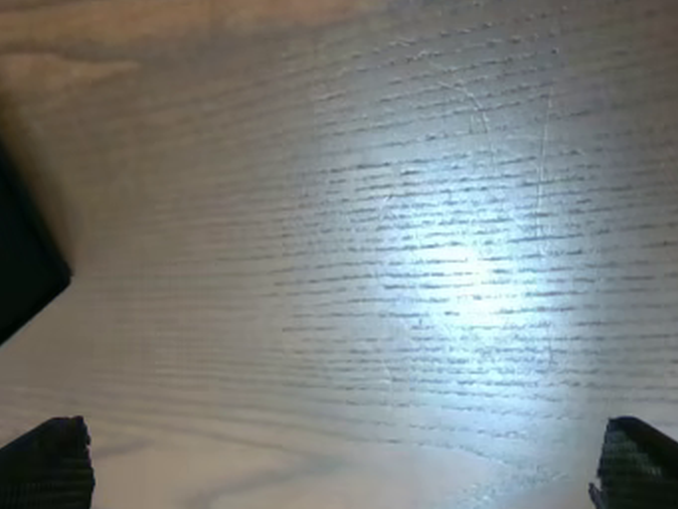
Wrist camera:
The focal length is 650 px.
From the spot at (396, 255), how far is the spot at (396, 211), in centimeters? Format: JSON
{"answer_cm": 1.7}
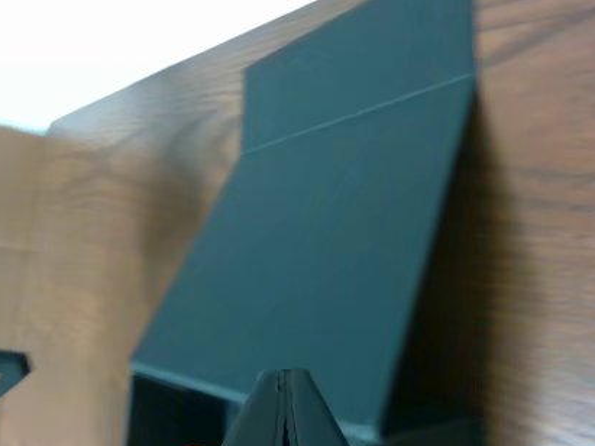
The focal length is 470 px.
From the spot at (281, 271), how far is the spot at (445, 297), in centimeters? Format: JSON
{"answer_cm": 8.2}
